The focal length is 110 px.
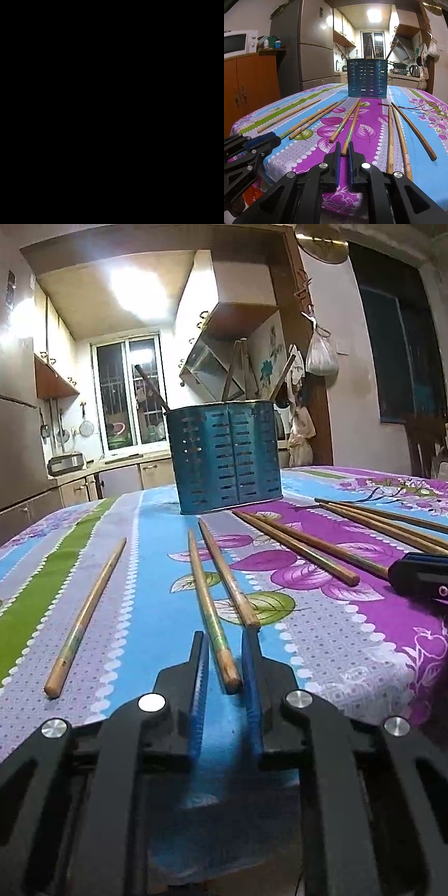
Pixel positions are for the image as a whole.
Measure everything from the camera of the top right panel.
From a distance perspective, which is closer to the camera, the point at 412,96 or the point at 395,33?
the point at 412,96

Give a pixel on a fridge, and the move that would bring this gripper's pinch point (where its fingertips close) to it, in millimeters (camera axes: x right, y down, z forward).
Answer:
(313, 51), offset (-236, -621, 764)

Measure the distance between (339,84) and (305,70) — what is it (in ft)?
1.175

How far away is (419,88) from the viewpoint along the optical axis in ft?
3.684

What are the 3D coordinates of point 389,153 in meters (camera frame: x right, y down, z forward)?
(0.064, 0.050, 0.109)

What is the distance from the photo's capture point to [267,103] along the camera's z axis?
0.818 m

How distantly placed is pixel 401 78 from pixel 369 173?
64.65 inches

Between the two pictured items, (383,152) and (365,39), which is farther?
(365,39)

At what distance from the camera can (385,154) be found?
0.371 ft

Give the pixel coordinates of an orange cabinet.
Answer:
(240,86)

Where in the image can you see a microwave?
(234, 44)

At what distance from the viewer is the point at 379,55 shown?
2958 mm

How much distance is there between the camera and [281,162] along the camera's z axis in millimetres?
110

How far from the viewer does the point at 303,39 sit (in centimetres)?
74.8

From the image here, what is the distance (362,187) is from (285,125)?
0.651 feet

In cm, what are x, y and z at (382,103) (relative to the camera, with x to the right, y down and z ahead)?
(14.0, -2.6, 29.7)

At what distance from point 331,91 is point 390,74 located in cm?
129.3

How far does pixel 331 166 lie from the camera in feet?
0.273

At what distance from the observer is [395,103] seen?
0.290 m

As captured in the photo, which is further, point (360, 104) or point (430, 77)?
point (430, 77)
